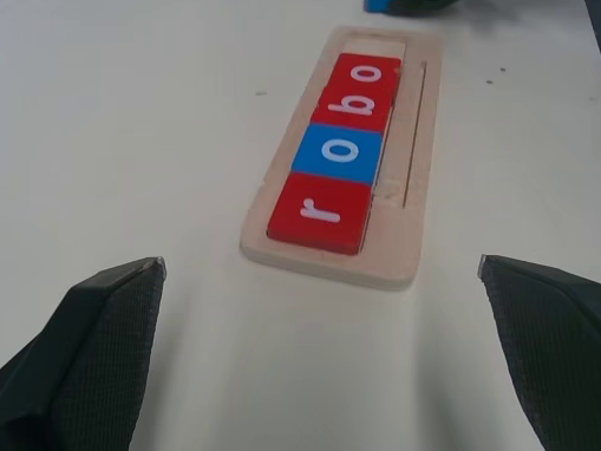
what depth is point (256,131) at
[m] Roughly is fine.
About 0.21 metres from the camera.
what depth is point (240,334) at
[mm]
142 millimetres from the camera.
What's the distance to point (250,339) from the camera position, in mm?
Point (250,339) sits about 141 millimetres away.
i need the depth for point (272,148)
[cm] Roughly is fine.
Maybe 20 centimetres.
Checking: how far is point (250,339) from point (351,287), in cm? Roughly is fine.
I'd say 4 centimetres.
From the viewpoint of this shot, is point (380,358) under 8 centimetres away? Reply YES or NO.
NO
